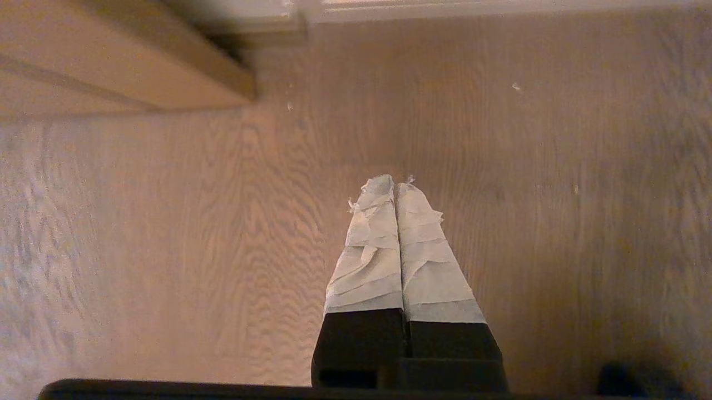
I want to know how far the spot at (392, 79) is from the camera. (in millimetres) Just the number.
553

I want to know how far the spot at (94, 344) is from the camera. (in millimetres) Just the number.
628

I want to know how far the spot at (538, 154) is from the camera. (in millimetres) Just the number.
543

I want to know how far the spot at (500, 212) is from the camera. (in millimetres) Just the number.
554

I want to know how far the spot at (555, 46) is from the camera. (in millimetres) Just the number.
531

